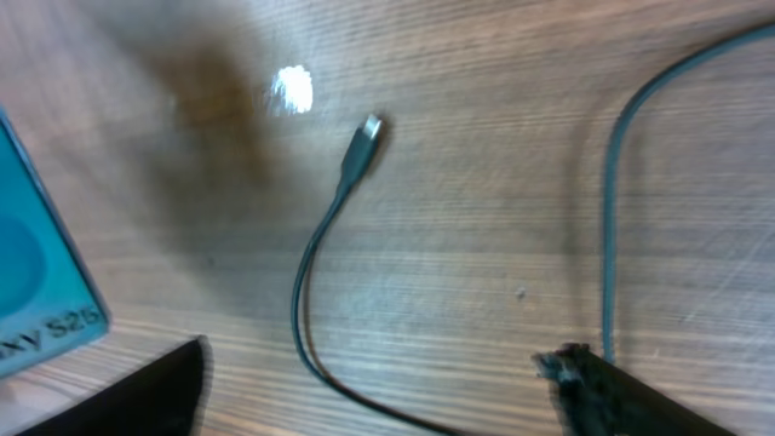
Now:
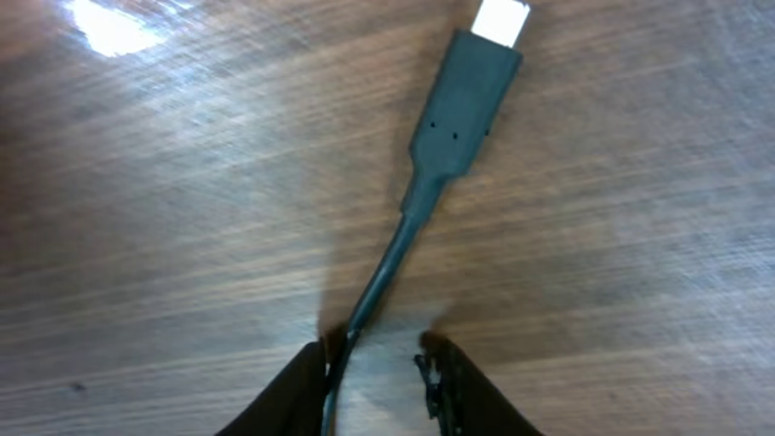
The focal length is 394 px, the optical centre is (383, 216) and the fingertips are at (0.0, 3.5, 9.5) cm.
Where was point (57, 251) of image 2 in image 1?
[218, 190]
